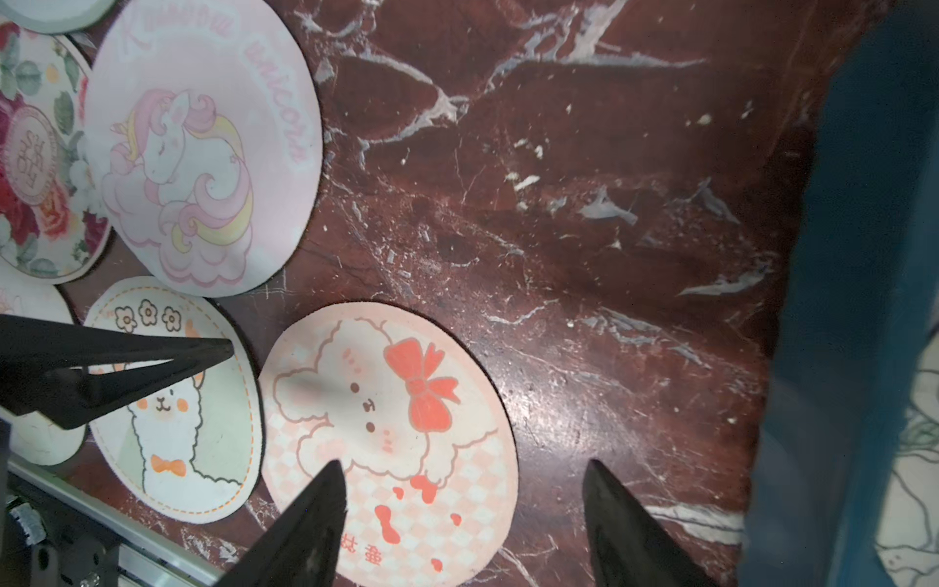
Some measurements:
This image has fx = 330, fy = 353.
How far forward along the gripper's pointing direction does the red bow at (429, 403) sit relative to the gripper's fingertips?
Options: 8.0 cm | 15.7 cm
8.0 cm
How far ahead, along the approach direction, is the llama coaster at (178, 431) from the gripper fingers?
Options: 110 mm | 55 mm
110 mm
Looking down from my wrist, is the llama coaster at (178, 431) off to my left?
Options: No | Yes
Yes
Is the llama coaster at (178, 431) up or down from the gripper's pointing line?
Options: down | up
down
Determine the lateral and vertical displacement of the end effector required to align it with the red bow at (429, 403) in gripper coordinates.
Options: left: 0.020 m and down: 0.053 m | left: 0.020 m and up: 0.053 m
left: 0.020 m and down: 0.053 m
